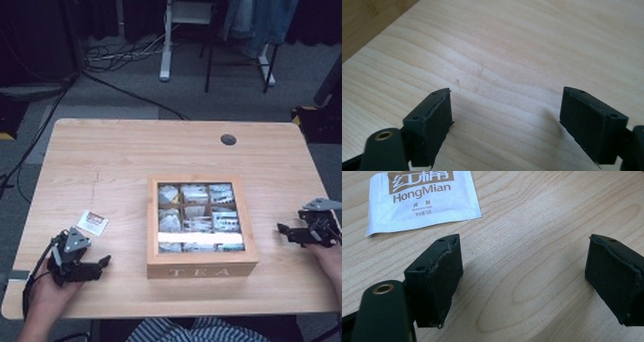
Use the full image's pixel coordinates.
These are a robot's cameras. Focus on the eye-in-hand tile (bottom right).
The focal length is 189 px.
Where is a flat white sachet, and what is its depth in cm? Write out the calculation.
Location: (421, 195)
Edge pixels: (369, 205), (474, 189)
Apparent size = √((474 − 369)² + (205 − 189)²) = 106 px
Physical size ≈ 6.8 cm
Depth = focal length × physical size / apparent size = 189 × 6.8 / 106 = 12.1 cm
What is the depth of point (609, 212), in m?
0.121
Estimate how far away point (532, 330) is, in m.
0.090
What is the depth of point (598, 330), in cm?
9.1
